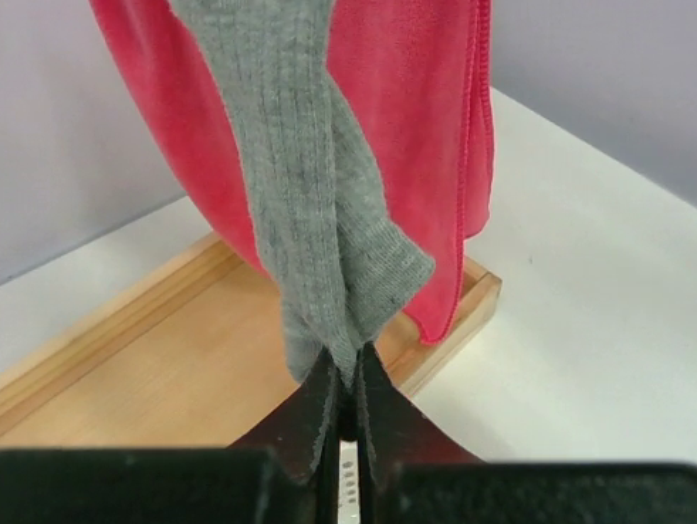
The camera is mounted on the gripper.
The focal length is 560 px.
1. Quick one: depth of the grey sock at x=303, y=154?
That's 4in.
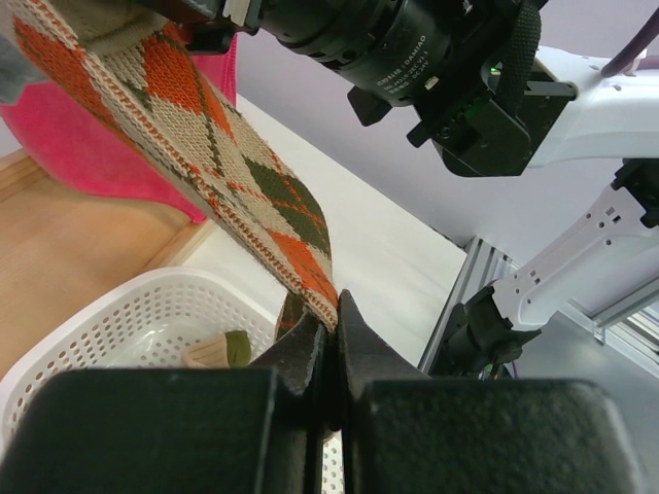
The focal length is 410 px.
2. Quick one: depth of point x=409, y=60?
That's 7in.
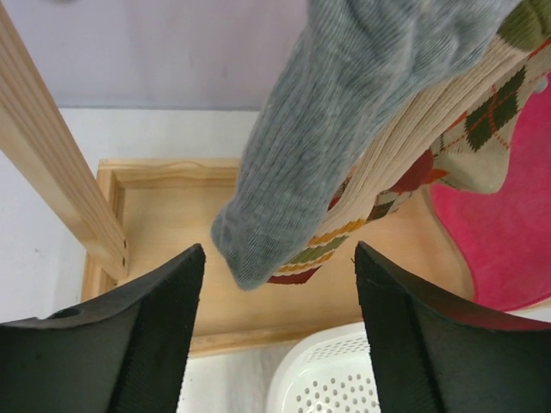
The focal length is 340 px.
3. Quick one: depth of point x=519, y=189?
That's 15in.
